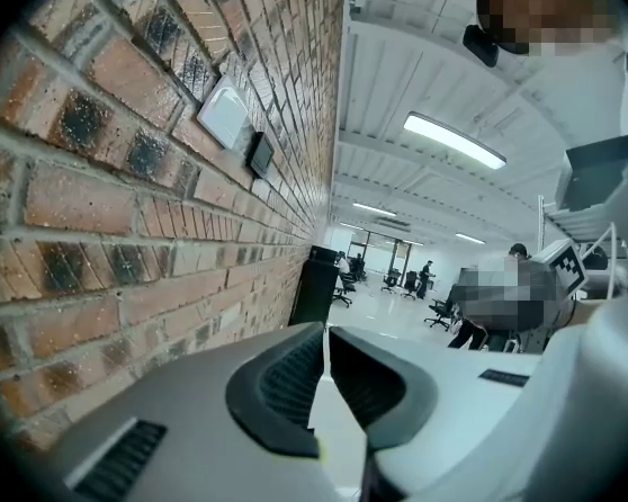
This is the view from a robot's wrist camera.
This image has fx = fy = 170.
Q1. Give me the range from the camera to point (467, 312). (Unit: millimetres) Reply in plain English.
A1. The distance between the lens and point (467, 312) is 184 millimetres.

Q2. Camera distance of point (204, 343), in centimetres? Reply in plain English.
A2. The depth of point (204, 343) is 35.2 centimetres.

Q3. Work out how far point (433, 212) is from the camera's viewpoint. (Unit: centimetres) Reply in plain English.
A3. Point (433, 212) sits 383.2 centimetres from the camera.

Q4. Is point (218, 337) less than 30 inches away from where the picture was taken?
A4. yes

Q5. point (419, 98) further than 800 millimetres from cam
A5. yes

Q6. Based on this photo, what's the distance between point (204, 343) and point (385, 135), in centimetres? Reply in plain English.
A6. The vector from point (204, 343) to point (385, 135) has a length of 280.7 centimetres.

